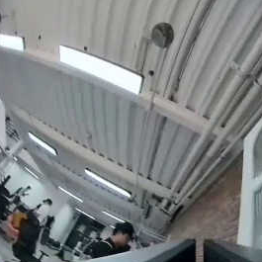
Now determine: the spot at pixel (213, 218) or the spot at pixel (149, 155), which is farther from the camera?
spot at pixel (149, 155)
need distance the spot at pixel (149, 155) to the spot at pixel (70, 226)
(Unit: m) A rough figure will do. Number only.
5.5
Pick the farther one: the spot at pixel (187, 147) or the spot at pixel (104, 139).
spot at pixel (104, 139)
From this vantage point, how far off is the spot at pixel (120, 124) (m)? A rough figure will do. Number only.
2.7
Give the depth of the spot at pixel (109, 141) relative to the camera. (Unit: m) A rough figure will do. Number only.
3.2
Need depth of the spot at pixel (70, 226) from the camera. (Unit: m) A rough figure will do. Number only.
5.8
Give me the direct distance from the spot at pixel (187, 147) to the spot at pixel (120, 124). (Unit: m) A rough figure will do. Number only.
1.2
I need the actual distance from the spot at pixel (213, 218) to the spot at pixel (104, 139), not the on-screen one. (Unit: m) A rough figure will do. Number only.
2.5
